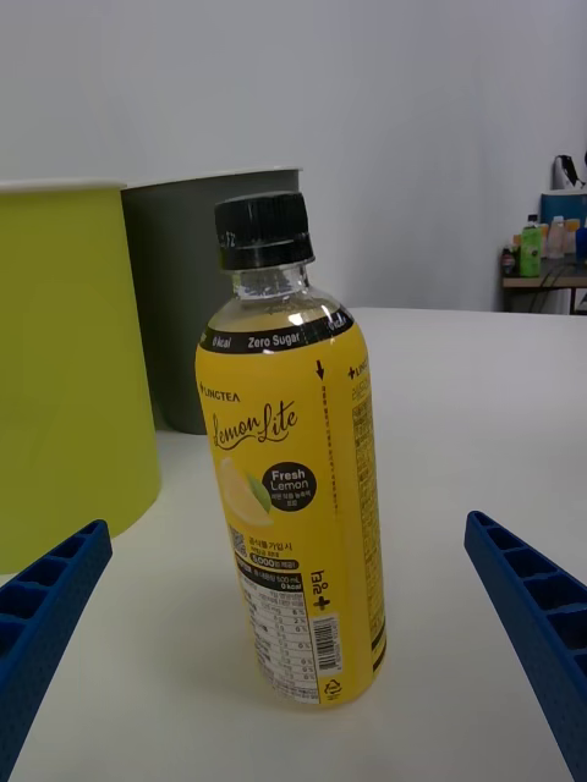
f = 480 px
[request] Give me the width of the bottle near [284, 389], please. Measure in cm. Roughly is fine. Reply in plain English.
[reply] The width of the bottle near [284, 389] is 6 centimeters.
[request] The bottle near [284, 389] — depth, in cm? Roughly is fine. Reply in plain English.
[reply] Looking through the camera, the bottle near [284, 389] is about 15 centimeters away.
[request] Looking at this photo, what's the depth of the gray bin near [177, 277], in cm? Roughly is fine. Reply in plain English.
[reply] The gray bin near [177, 277] sits 40 centimeters from the camera.
